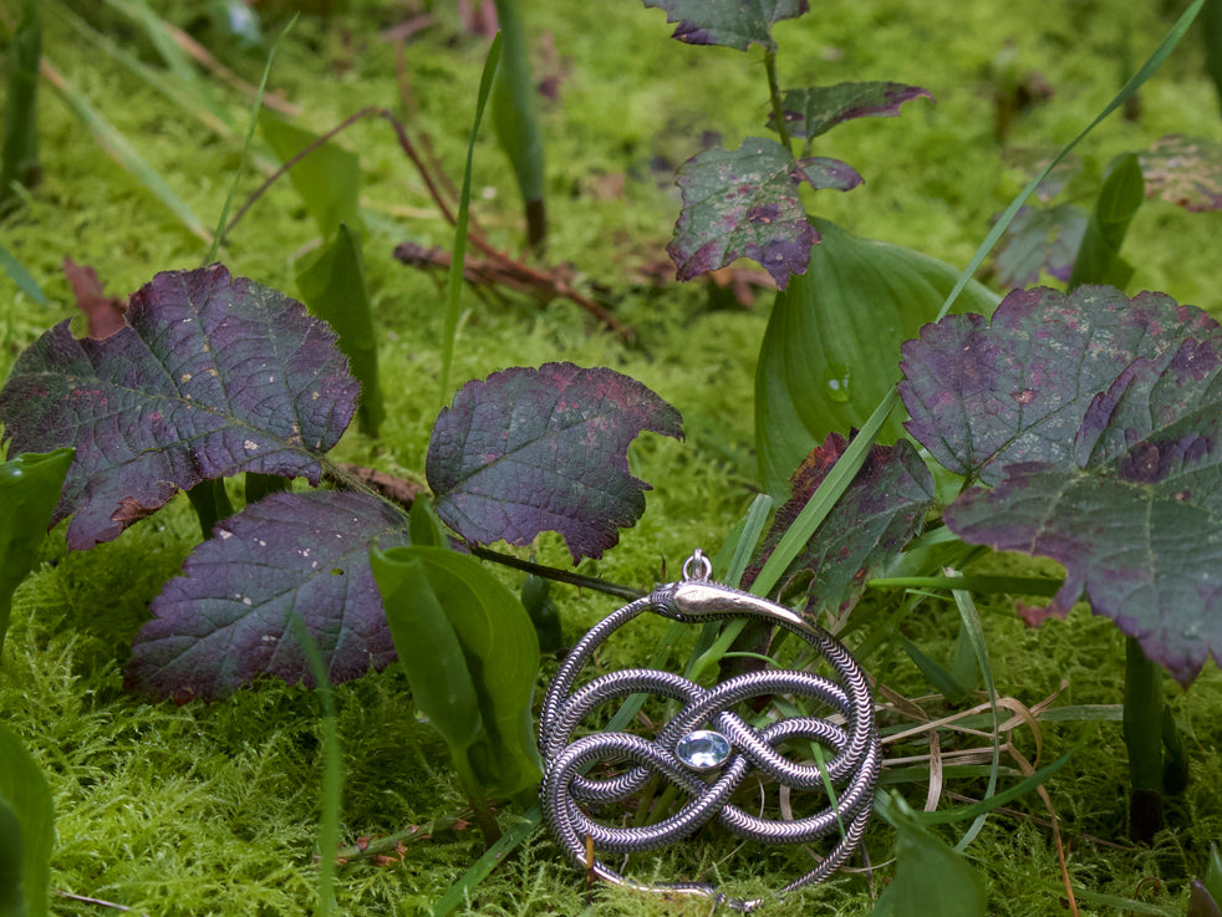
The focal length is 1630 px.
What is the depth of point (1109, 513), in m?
0.209
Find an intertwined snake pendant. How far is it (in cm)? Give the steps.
Pixel: (704, 742)
Edge pixels: (539, 753), (874, 730)
Apparent size = √((874 − 539)² + (753 − 730)²) = 336 px
Actual size ≈ 4.7 cm
Distance = focal length × actual size ÷ apparent size = 1630 × 4.7 ÷ 336 = 22.8 cm
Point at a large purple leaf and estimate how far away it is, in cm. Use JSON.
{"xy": [1194, 492], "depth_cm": 21.1}
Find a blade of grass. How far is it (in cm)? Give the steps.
Pixel: (466, 222)
Edge pixels: (441, 398), (498, 31)
Apparent size = √((498 − 441)² + (398 − 31)²) = 371 px
Actual size ≈ 6.1 cm
Distance = focal length × actual size ÷ apparent size = 1630 × 6.1 ÷ 371 = 26.8 cm
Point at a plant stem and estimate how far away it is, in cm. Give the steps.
Pixel: (779, 103)
Edge pixels: (767, 47), (792, 157)
Apparent size = √((792 − 767)² + (157 − 47)²) = 113 px
Actual size ≈ 1.8 cm
Distance = focal length × actual size ÷ apparent size = 1630 × 1.8 ÷ 113 = 26.0 cm
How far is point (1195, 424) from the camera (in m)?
0.218
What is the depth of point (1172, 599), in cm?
19.7
